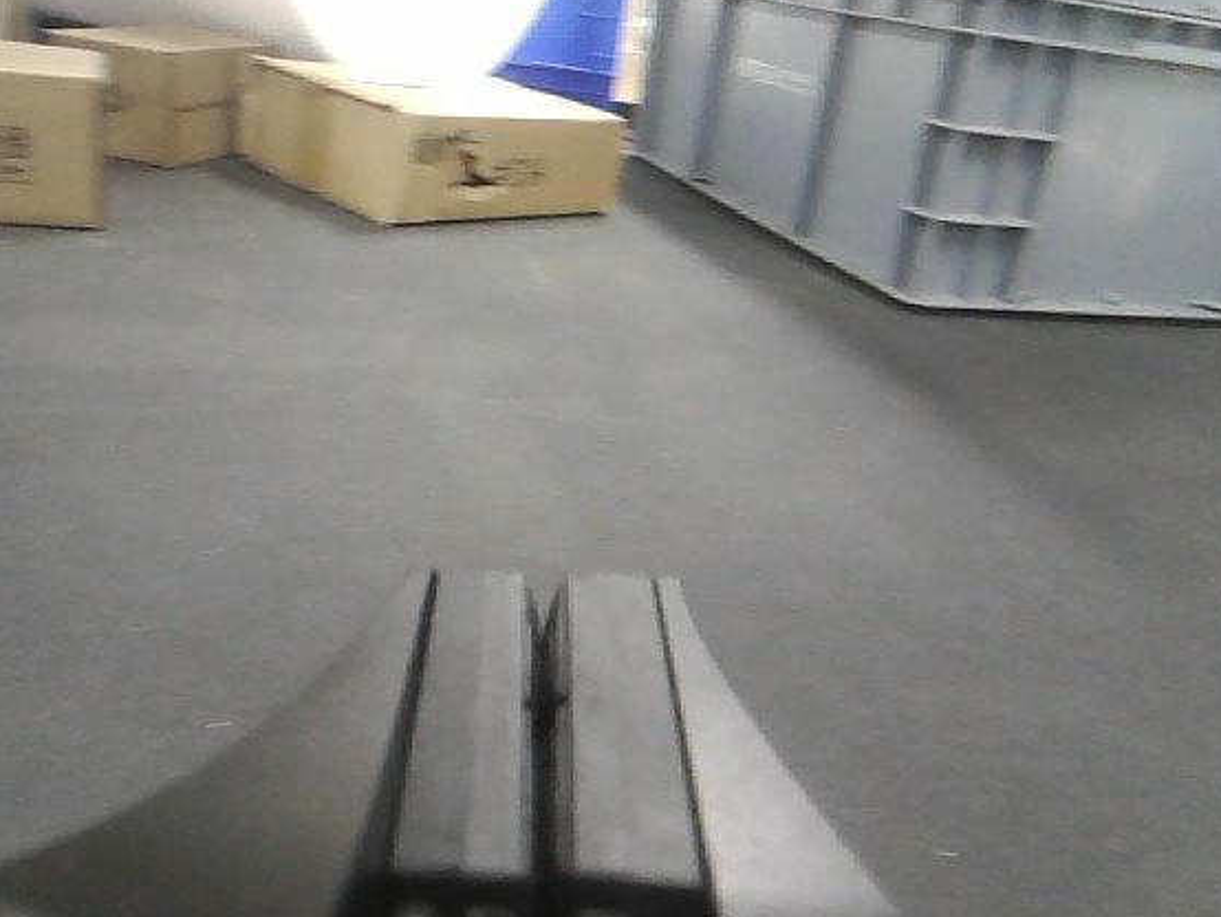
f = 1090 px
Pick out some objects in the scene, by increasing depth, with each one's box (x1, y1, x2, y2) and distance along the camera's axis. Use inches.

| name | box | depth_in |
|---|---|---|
| brown cardboard box | [238, 57, 624, 225] | 33.9 |
| brown cardboard box | [48, 26, 271, 168] | 34.9 |

